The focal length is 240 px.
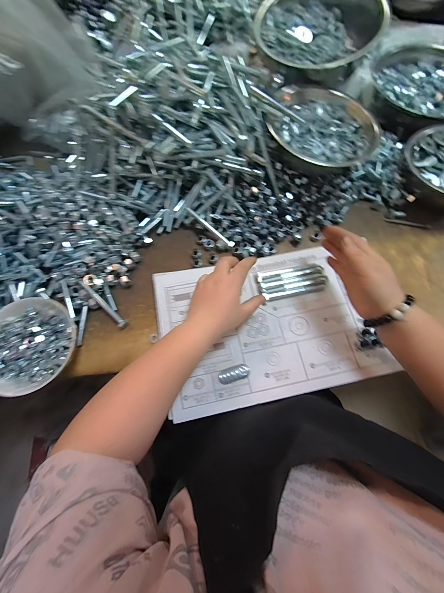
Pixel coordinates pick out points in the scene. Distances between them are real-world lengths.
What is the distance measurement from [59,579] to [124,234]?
0.39 meters

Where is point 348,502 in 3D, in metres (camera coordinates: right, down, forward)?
(0.089, 0.144, 0.167)

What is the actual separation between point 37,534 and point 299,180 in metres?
0.52

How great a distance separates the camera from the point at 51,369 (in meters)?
0.34

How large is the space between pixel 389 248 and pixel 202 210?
0.35 m

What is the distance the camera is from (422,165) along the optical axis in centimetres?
43.6

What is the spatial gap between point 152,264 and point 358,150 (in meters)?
0.41

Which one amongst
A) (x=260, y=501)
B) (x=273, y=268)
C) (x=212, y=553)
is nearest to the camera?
(x=212, y=553)

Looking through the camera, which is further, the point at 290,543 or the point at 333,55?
the point at 333,55

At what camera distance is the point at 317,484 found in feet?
0.60

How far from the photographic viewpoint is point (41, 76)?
1.418 feet

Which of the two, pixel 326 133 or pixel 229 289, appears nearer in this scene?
pixel 229 289

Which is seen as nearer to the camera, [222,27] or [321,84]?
[321,84]

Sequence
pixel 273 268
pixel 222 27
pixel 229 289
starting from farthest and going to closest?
pixel 222 27 → pixel 273 268 → pixel 229 289

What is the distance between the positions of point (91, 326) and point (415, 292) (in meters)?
0.56

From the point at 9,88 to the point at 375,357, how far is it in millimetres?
756

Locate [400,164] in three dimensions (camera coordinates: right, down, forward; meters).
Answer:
(0.339, -0.250, 0.453)

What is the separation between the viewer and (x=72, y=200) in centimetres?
40.8

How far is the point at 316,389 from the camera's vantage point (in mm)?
349

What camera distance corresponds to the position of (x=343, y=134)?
0.42m

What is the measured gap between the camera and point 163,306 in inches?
15.21

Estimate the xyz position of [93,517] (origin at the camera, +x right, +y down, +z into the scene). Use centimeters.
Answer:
(-9.2, 15.7, 16.9)

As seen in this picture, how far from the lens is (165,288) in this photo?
1.299 ft
